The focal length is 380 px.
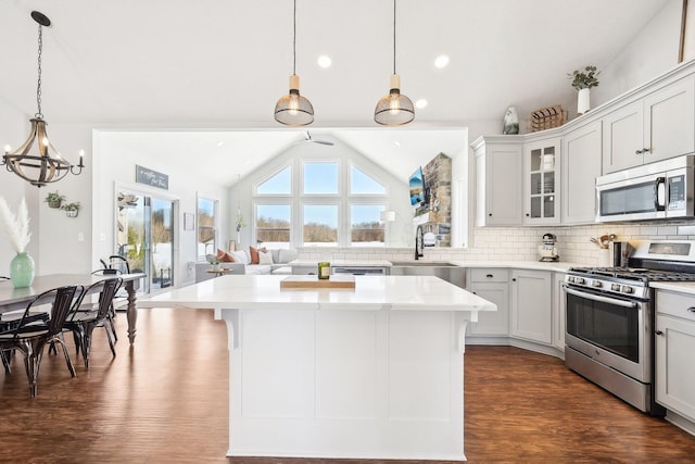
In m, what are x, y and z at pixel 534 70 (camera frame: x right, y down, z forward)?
(1.95, -1.69, 3.94)

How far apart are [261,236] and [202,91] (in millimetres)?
6162

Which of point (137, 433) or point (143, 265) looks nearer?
point (137, 433)

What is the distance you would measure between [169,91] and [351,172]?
6045mm

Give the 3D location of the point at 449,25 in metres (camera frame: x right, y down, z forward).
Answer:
(0.96, -1.96, 3.58)

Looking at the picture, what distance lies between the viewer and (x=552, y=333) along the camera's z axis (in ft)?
11.9

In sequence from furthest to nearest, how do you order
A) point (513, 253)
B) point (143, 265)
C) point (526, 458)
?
point (143, 265) → point (513, 253) → point (526, 458)

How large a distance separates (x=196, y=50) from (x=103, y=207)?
266cm

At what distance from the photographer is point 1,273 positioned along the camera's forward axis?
443 cm

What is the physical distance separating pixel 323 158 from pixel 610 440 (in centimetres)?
878

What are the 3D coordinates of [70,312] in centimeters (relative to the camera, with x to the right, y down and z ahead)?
(-229, 66, 312)

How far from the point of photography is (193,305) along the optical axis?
65.6 inches

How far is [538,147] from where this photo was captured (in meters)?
4.06

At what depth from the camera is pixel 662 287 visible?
7.75ft

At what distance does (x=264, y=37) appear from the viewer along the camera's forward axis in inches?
148

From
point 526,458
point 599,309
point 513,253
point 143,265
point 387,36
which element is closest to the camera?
point 526,458

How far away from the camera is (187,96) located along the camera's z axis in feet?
14.5

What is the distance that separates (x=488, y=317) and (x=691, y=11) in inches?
120

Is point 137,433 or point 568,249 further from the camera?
point 568,249

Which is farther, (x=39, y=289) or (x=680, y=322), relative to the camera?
(x=39, y=289)

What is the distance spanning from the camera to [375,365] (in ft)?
6.68

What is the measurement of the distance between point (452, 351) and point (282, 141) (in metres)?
7.88

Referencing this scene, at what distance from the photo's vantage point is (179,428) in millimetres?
2297
